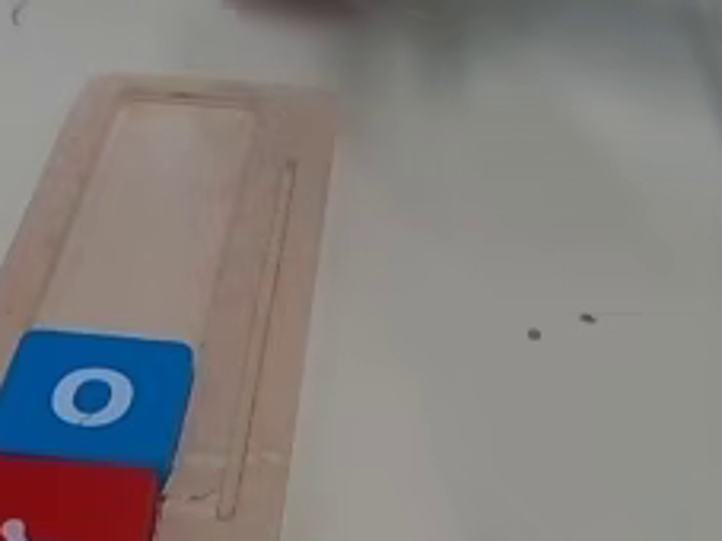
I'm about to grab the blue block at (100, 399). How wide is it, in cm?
3.4 cm
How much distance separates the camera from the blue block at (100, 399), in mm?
235 mm
